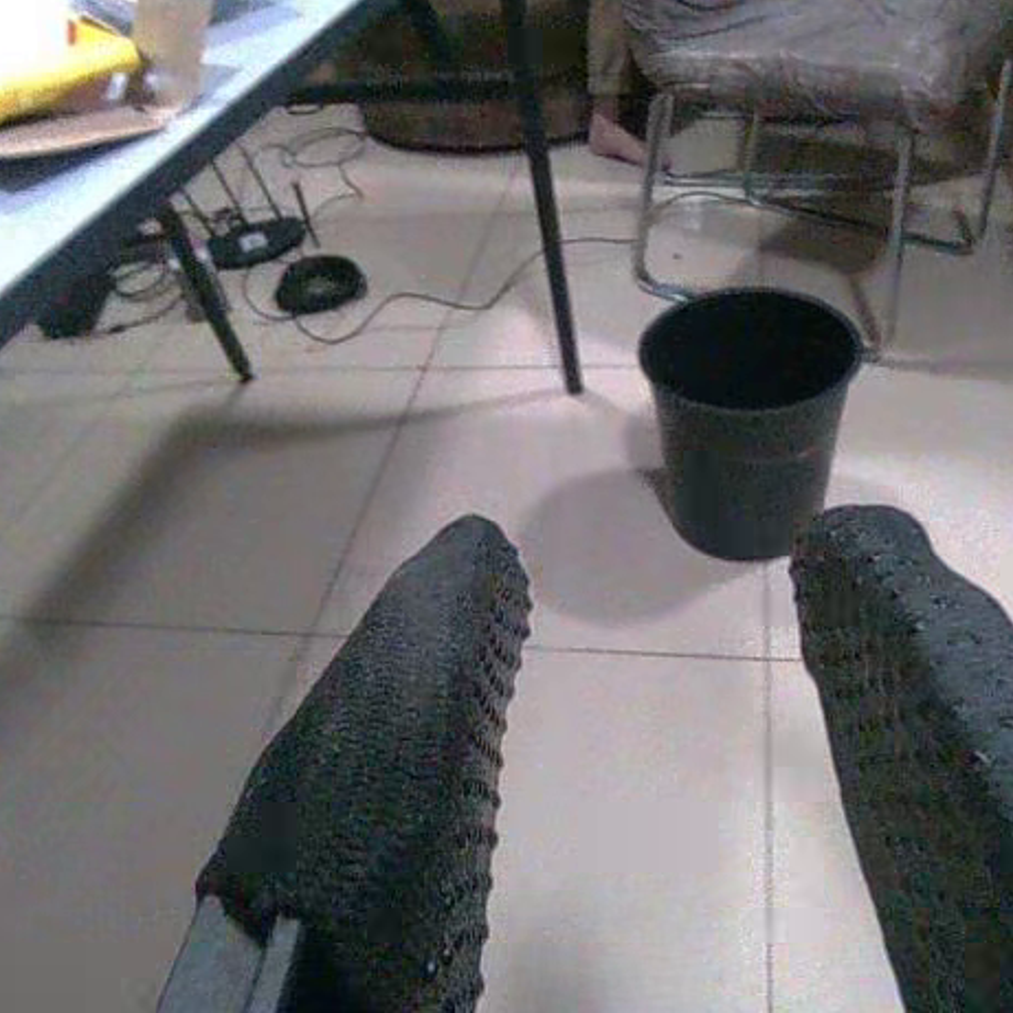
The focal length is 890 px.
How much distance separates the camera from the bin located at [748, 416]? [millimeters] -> Somewhere near 869 mm.
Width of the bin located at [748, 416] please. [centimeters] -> Somewhere near 19.7 cm.
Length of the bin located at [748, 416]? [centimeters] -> 31.0 cm.
